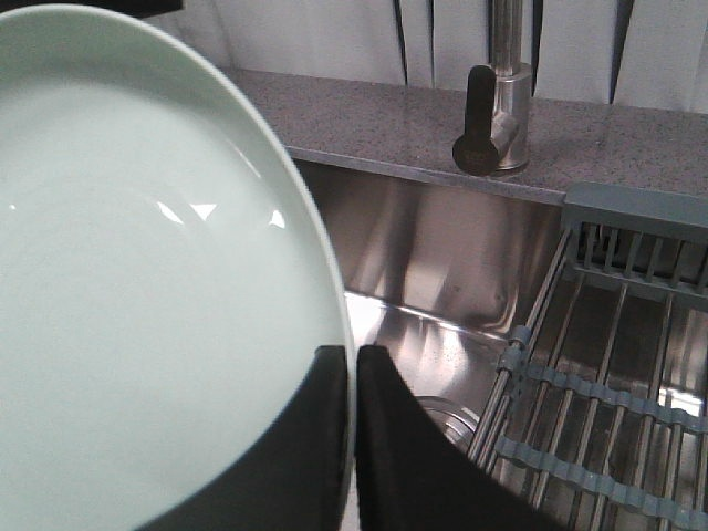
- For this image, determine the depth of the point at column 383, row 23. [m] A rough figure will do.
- 0.66 metres
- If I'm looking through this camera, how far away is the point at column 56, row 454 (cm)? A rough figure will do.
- 16 centimetres
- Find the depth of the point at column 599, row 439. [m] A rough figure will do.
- 0.38 metres
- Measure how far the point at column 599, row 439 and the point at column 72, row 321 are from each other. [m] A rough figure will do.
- 0.35 metres
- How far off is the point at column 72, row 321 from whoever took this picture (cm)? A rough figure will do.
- 16 centimetres
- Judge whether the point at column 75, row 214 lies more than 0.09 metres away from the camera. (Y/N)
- Y
